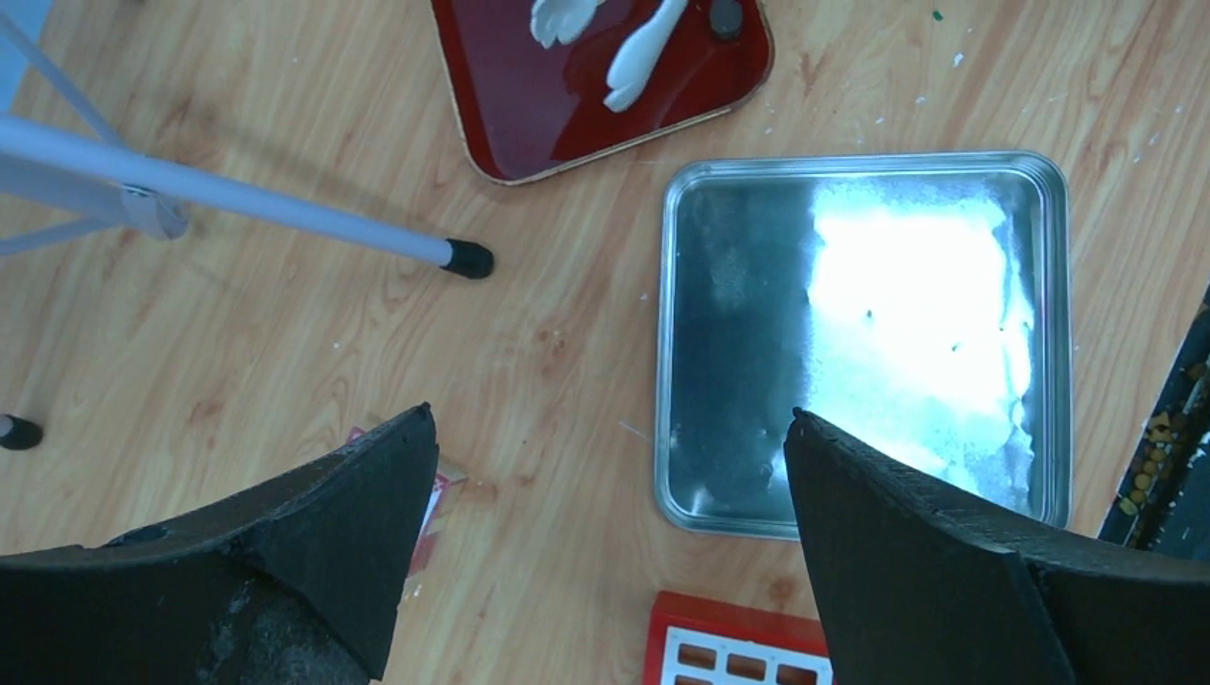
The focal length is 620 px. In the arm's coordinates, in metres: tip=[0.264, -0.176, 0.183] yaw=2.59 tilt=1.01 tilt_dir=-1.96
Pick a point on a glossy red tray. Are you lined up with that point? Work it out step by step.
Glossy red tray: at (540, 124)
Where the gripper would land if lowered straight down: (690, 416)
Gap right in the image ≈ -0.083 m
Gap up in the image ≈ 0.159 m
Image right, in the arm's axes = (cos(yaw), sin(yaw)) = (cos(2.59), sin(2.59)) = (-0.852, 0.524)
Image up, in the arm's axes = (-sin(yaw), cos(yaw)) = (-0.524, -0.852)
Move = gap right * image right + gap up * image up = -0.083 * (-0.852, 0.524) + 0.159 * (-0.524, -0.852) = (-0.013, -0.179) m
Target = tip + move = (0.264, -0.176) + (-0.013, -0.179) = (0.251, -0.355) m
Distance to move = sqrt((-0.013)^2 + (-0.179)^2) = 0.179 m
Lined up (within 0.02 m)? 0.179 >= 0.02, so no
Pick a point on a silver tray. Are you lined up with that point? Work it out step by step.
Silver tray: at (863, 286)
Where the gripper would land if lowered straight down: (690, 416)
Gap right in the image ≈ 0.085 m
Gap up in the image ≈ 0.064 m
Image right, in the arm's axes = (cos(yaw), sin(yaw)) = (cos(2.59), sin(2.59)) = (-0.852, 0.524)
Image up, in the arm's axes = (-sin(yaw), cos(yaw)) = (-0.524, -0.852)
Move = gap right * image right + gap up * image up = 0.085 * (-0.852, 0.524) + 0.064 * (-0.524, -0.852) = (-0.106, -0.010) m
Target = tip + move = (0.264, -0.176) + (-0.106, -0.010) = (0.158, -0.186) m
Distance to move = sqrt((-0.106)^2 + (-0.010)^2) = 0.106 m
Lined up (within 0.02 m)? 0.106 >= 0.02, so no
